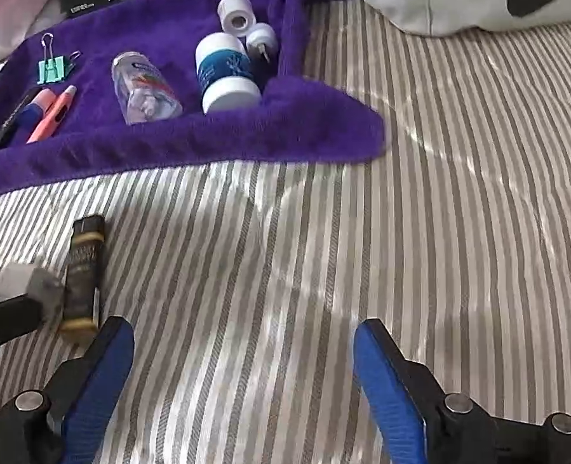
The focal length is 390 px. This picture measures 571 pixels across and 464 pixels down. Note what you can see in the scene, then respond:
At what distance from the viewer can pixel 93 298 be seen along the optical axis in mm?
187

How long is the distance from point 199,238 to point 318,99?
0.319 feet

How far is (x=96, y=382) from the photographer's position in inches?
3.17

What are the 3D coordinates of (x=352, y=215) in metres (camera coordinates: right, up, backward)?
(0.034, 0.008, -0.197)

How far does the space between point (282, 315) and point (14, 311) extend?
0.125 m

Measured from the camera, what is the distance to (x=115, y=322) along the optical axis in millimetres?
103

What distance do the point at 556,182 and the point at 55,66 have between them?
43.3 cm

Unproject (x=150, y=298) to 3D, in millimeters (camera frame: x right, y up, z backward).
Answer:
(-69, -35, -191)

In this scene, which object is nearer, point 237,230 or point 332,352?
point 332,352

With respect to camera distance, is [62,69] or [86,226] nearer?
[86,226]

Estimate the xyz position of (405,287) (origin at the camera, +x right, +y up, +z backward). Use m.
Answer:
(0.056, -0.025, -0.173)

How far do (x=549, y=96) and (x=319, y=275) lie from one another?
0.211 metres

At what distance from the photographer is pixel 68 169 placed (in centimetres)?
23.8

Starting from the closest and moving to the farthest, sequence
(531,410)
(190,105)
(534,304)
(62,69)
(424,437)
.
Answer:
(424,437) < (531,410) < (534,304) < (190,105) < (62,69)

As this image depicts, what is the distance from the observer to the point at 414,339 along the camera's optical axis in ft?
0.524

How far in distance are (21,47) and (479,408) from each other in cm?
51.0

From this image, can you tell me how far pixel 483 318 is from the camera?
0.518ft

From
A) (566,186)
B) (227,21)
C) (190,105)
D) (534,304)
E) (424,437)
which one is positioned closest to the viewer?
(424,437)

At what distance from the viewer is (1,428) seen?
0.183 ft

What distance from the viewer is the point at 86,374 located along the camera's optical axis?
0.079 m

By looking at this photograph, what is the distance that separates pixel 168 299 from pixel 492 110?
8.89 inches

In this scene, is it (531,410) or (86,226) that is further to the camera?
(86,226)

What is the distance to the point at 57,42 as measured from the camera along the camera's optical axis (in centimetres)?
34.8
